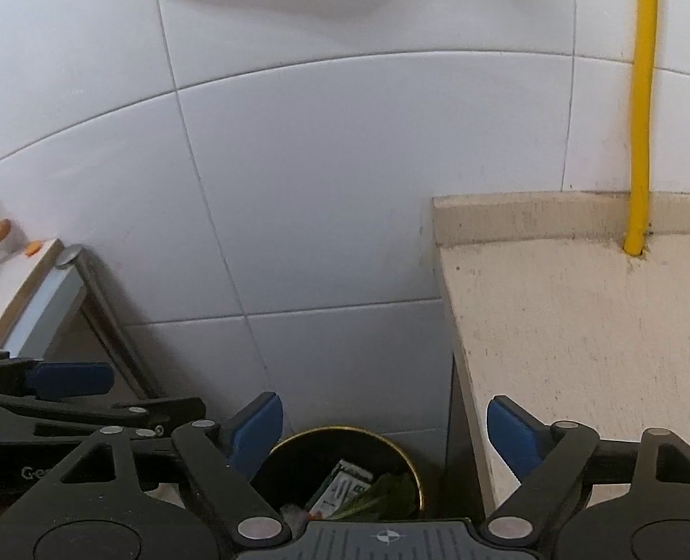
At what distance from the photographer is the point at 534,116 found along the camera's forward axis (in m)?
0.311

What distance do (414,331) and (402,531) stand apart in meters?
0.412

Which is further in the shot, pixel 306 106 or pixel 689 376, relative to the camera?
pixel 306 106

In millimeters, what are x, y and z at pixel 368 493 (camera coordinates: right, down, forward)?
(27, 295, 537)

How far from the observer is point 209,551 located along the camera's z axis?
0.161 feet

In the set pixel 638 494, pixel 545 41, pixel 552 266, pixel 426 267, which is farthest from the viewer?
pixel 426 267

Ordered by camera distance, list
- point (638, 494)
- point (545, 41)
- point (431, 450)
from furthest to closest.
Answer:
point (431, 450) > point (545, 41) > point (638, 494)

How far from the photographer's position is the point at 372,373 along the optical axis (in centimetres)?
50.3

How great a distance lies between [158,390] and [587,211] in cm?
54.5

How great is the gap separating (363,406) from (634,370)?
1.222ft

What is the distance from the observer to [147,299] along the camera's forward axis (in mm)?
446

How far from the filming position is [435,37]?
0.918ft

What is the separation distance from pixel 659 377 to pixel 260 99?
0.361 metres

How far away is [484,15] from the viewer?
0.868 feet

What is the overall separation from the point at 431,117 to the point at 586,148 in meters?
0.145

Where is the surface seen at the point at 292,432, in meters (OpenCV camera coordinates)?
(-0.080, 0.222, 0.592)

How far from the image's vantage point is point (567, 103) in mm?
300

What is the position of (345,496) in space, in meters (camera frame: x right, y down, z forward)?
(-0.005, 0.304, 0.546)

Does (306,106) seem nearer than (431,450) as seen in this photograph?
Yes

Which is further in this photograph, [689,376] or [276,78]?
[276,78]

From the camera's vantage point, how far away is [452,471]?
1.886 feet

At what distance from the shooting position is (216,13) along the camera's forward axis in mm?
271

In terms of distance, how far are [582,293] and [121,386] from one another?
0.553 metres
